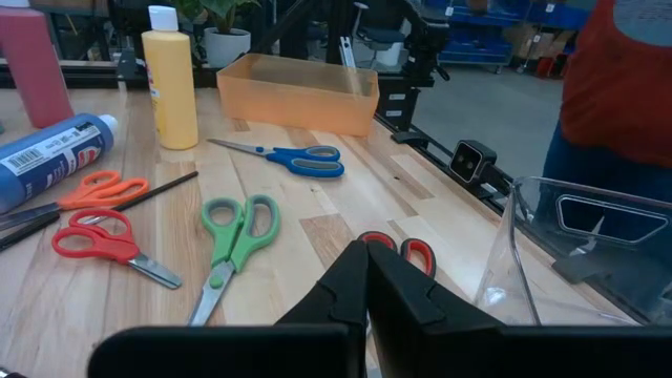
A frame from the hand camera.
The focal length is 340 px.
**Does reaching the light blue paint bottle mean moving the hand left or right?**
Left

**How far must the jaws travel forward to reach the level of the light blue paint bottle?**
Roughly 21.9 cm

